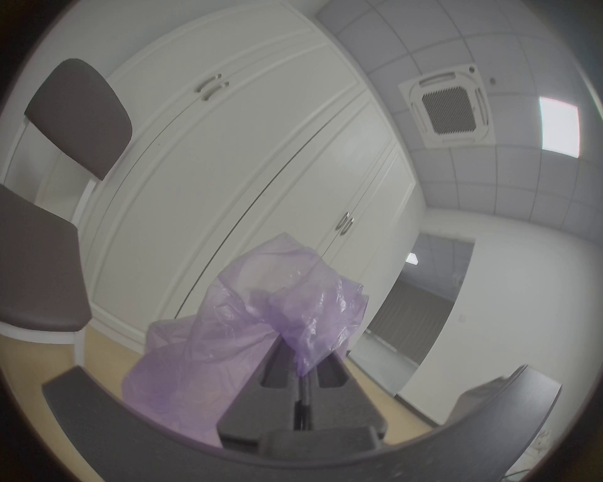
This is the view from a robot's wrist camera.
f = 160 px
### At what distance from the camera does the spot at pixel <401, 319> appear?
approx. 5.586 metres

### At what distance from the camera does the spot at pixel <181, 251> appear?
approx. 0.471 metres

### At what distance from the camera does the spot at pixel <244, 124> appear?
approx. 0.476 metres

